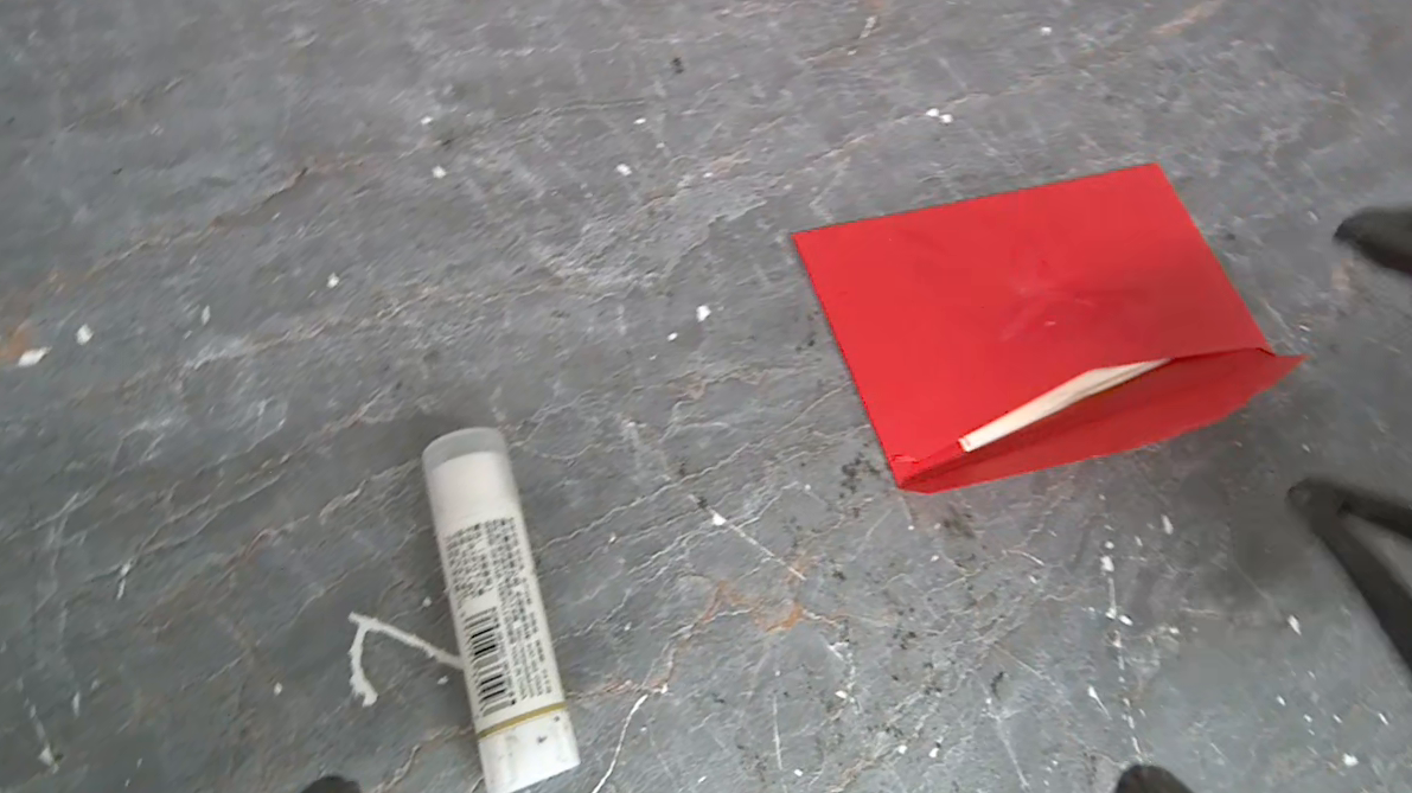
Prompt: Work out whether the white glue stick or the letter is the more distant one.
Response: the letter

